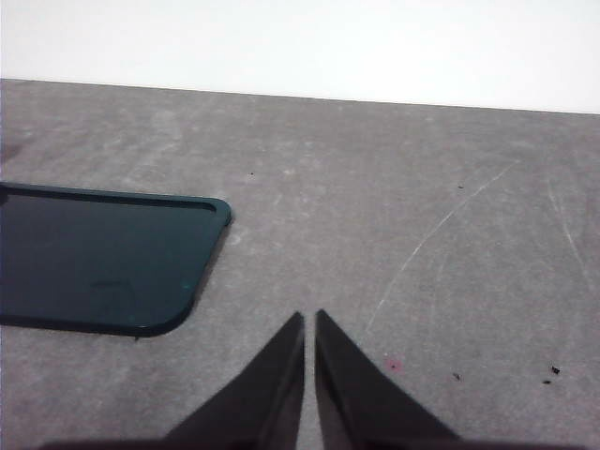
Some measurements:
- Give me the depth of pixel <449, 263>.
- 13.4 inches
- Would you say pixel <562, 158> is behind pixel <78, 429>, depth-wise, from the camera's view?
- Yes
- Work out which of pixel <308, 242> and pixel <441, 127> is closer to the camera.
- Pixel <308, 242>
